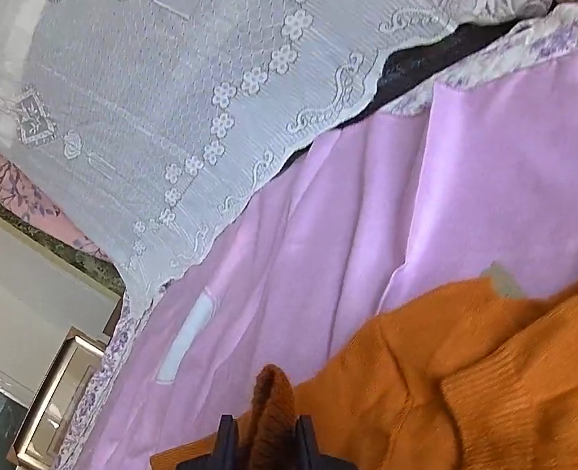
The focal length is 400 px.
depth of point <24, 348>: 141.9 centimeters
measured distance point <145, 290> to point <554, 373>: 96.8 centimeters
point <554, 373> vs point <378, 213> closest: point <554, 373>
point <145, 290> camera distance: 98.2 centimeters
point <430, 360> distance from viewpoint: 21.2 centimeters
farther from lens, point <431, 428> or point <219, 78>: point <219, 78>
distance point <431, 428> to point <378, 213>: 22.9 centimeters
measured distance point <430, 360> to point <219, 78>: 56.9 centimeters
